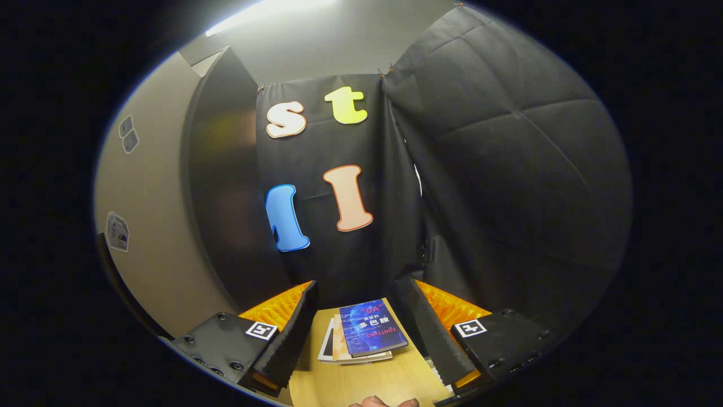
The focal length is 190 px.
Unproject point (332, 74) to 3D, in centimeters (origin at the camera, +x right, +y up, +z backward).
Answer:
(-17.8, 87.8, -77.1)

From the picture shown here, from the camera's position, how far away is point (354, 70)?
0.79 m

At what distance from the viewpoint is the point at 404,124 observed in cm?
72.9

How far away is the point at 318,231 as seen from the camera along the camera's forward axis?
2.492 ft

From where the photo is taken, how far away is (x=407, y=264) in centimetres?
80.9

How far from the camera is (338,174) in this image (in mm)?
770

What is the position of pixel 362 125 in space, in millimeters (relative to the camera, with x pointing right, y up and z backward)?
(-6, 451, -795)

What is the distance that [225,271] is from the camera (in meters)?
0.22

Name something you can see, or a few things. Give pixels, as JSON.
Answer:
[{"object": "bench", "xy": [361, 384]}]

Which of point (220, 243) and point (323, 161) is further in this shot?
point (323, 161)

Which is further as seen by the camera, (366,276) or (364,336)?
(366,276)

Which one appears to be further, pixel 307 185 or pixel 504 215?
pixel 307 185

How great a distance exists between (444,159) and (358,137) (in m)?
0.42

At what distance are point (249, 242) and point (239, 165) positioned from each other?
0.21 m

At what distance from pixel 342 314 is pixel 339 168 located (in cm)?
66.9

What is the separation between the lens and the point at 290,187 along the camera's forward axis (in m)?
0.69

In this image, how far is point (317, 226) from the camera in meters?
0.76

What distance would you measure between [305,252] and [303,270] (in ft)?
0.32
